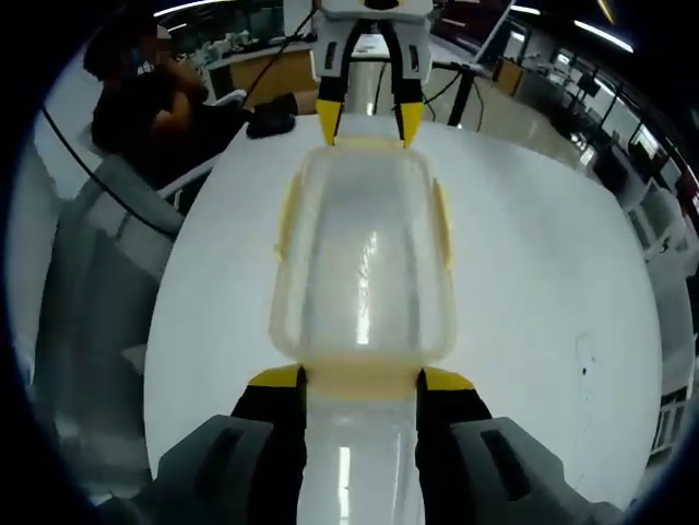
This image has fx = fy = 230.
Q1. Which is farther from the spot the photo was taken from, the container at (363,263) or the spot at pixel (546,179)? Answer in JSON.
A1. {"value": "spot at pixel (546,179)"}

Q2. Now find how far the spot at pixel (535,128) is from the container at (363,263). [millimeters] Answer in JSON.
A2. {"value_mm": 3868}

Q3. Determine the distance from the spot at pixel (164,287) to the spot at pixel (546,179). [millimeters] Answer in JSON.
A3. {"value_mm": 713}

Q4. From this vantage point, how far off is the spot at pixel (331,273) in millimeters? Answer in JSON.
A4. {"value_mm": 189}

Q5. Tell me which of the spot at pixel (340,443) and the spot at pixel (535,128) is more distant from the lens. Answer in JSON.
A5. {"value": "spot at pixel (535,128)"}

